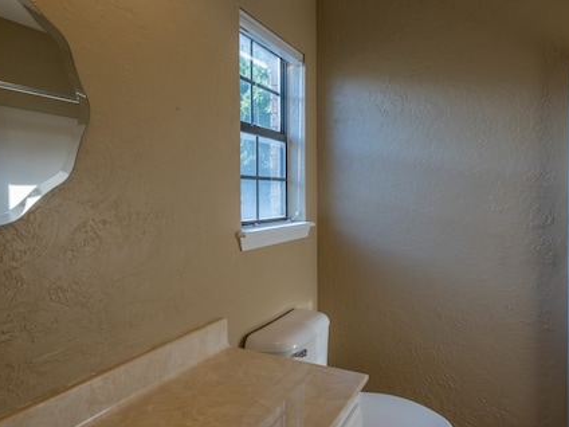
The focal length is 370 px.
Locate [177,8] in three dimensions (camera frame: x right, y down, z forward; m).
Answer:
(-0.32, -0.62, 1.12)

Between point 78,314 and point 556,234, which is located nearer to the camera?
point 78,314

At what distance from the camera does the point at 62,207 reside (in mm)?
857

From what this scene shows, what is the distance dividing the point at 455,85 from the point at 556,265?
0.93 meters

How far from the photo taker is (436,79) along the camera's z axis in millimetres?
1750

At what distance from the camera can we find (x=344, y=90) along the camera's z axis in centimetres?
197

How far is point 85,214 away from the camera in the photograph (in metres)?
0.90

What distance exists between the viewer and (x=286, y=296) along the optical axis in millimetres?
1770

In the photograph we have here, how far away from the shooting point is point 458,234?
1.75 m

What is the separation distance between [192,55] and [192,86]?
0.10 metres

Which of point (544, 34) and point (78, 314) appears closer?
point (78, 314)

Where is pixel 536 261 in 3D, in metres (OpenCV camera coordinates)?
(1.12, 0.21, 1.60)

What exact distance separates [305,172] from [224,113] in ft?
2.28

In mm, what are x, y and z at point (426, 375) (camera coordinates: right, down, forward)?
(707, 798, 1838)

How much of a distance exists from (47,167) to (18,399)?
1.56 ft

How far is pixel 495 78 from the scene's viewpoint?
5.37 feet

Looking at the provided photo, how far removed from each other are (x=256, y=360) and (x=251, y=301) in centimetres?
32

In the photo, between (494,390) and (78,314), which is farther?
(494,390)

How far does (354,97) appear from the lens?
76.5 inches

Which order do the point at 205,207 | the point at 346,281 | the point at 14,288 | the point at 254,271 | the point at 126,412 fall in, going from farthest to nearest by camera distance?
the point at 346,281, the point at 254,271, the point at 205,207, the point at 126,412, the point at 14,288

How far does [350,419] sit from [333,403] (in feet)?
0.32

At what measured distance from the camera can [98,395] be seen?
3.05 ft

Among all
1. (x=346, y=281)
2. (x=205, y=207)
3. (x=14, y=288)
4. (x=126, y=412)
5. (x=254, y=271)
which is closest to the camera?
(x=14, y=288)
